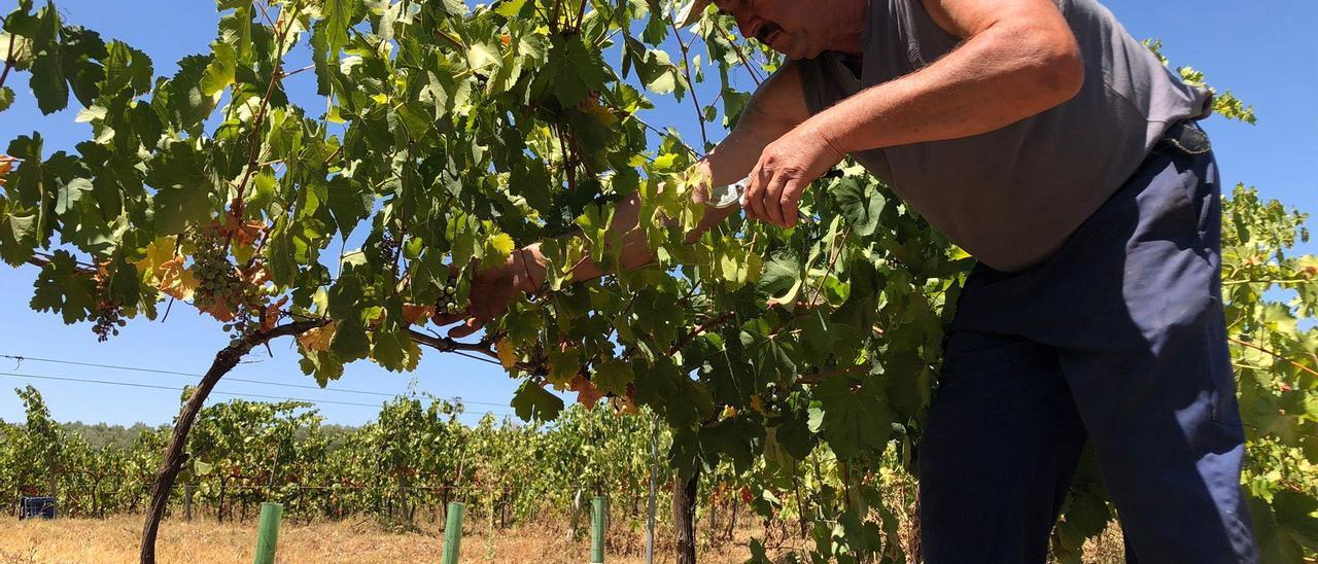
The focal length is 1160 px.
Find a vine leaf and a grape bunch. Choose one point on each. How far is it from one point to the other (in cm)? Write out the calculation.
Vine leaf: at (851, 417), depth ≈ 143.3 cm
Grape bunch: at (222, 286), depth ≈ 130.4 cm
Difference in the image plane ≈ 74.5 cm
Depth difference = 143.3 - 130.4 = 12.9 cm
Total distance = √(difference in the image plane² + depth difference²) = √(74.5² + 12.9²) = 75.6 cm
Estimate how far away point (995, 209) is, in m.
1.179
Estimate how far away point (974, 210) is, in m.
1.198
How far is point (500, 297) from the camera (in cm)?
132.3
